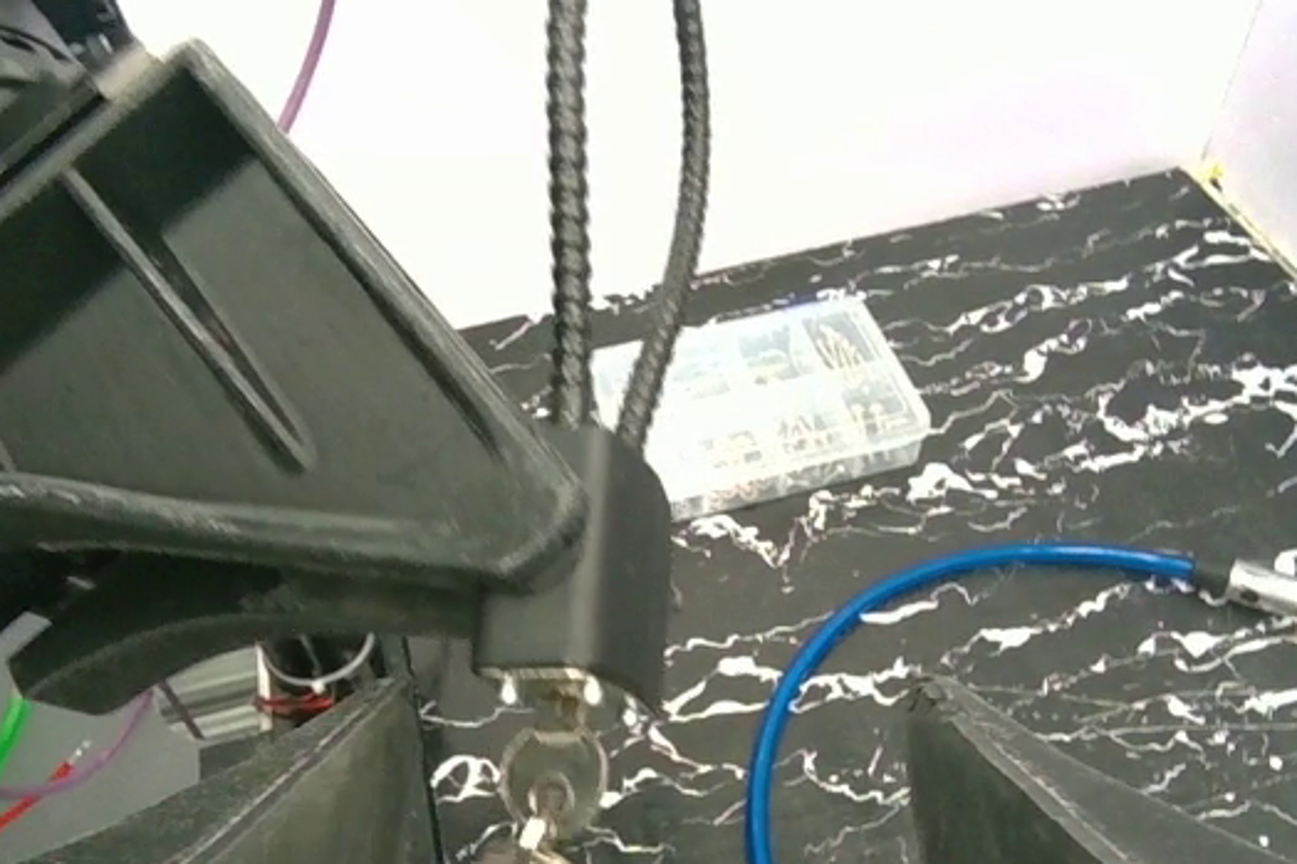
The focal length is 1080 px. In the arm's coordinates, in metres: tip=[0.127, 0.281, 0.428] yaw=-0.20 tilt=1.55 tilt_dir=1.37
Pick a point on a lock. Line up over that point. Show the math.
Lock: at (600, 575)
Where the gripper would land: (659, 697)
Error right in the picture ≈ -0.006 m
Error up in the picture ≈ 0.000 m
Picture right, in the arm's axes = (cos(yaw), sin(yaw)) = (cos(-0.20), sin(-0.20)) = (0.980, -0.199)
Picture up, in the arm's axes = (-sin(yaw), cos(yaw)) = (0.199, 0.980)
Move = error right × picture right + error up × picture up = -0.006 × (0.980, -0.199) + 0.000 × (0.199, 0.980) = (-0.006, 0.001) m
Goal = tip + move = (0.127, 0.281) + (-0.006, 0.001) = (0.121, 0.282) m
Length of the move = √((-0.006)² + 0.001²) = 0.006 m
Lined up to begin with (within 0.02 m)? 0.006 < 0.02, so yes
